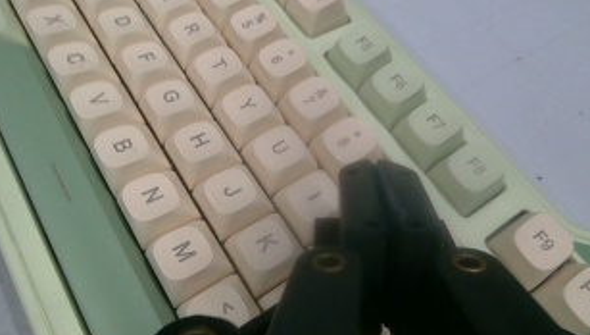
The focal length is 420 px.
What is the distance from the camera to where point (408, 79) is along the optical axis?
0.136m

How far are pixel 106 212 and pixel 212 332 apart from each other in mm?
68

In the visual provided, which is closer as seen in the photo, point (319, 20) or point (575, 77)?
point (319, 20)

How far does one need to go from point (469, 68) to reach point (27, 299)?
19.5 centimetres

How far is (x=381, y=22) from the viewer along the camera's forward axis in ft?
0.690

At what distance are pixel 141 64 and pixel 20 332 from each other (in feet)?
0.283

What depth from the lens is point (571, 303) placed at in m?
0.102

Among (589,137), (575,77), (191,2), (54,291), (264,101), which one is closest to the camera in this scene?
(54,291)

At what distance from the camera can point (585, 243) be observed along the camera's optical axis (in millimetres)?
118

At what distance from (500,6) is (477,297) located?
0.219 m

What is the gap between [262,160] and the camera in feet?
0.413

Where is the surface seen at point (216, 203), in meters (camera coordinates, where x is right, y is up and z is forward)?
(-0.021, -0.010, 0.118)

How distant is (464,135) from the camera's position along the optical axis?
128mm

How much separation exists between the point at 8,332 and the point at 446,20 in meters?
0.223

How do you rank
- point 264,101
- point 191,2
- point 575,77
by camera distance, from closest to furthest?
point 264,101 < point 191,2 < point 575,77

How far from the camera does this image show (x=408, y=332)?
0.077m

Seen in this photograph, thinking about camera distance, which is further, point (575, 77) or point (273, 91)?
point (575, 77)

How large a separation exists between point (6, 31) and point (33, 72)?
0.065ft

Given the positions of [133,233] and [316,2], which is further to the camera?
[316,2]

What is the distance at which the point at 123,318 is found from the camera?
10.2 cm

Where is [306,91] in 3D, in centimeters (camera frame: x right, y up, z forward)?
(0.4, 2.4, 13.6)

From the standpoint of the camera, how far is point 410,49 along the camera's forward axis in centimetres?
20.2

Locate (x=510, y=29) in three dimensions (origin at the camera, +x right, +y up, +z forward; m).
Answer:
(0.117, 0.075, 0.218)
